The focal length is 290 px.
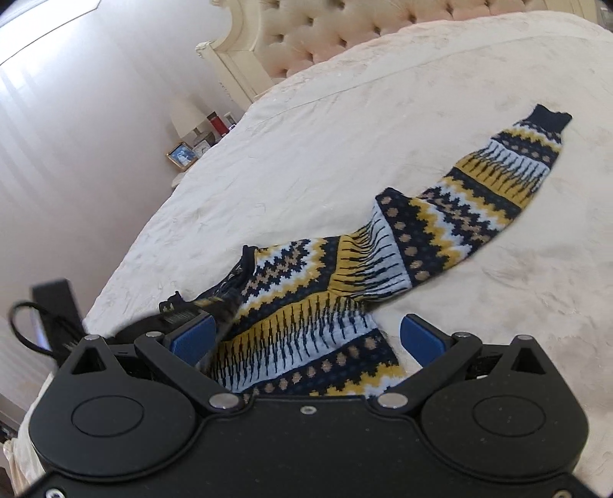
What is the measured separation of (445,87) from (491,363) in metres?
0.539

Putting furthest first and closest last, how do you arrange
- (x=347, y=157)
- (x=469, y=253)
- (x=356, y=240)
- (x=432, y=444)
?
(x=347, y=157) > (x=356, y=240) > (x=469, y=253) > (x=432, y=444)

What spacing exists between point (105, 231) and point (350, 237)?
1.480 metres

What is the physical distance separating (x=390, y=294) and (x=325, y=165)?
0.307 m

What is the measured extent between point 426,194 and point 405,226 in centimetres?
5.5

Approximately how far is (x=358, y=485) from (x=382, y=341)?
0.184 metres

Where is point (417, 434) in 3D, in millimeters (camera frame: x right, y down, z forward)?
(21, 36, 46)

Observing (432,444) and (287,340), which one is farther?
(287,340)

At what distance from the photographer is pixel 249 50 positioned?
3.205ft

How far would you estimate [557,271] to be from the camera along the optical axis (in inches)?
6.53

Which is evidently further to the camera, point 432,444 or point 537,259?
point 537,259

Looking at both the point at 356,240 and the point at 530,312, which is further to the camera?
the point at 356,240

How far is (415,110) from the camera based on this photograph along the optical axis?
434mm

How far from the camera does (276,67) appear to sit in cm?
99.7

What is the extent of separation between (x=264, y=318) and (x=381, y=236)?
15.1cm

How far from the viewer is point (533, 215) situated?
0.206 meters

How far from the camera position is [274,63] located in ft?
3.227

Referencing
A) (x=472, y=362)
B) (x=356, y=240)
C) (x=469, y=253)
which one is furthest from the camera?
(x=356, y=240)

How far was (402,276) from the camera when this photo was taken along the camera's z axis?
0.796 feet

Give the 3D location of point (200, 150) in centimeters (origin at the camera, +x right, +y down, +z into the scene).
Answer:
(-61.6, -58.3, 141.9)

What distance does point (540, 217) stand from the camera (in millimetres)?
201

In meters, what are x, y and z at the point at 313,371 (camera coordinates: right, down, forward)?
(0.001, 0.096, 0.225)

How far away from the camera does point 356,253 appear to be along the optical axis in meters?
0.294
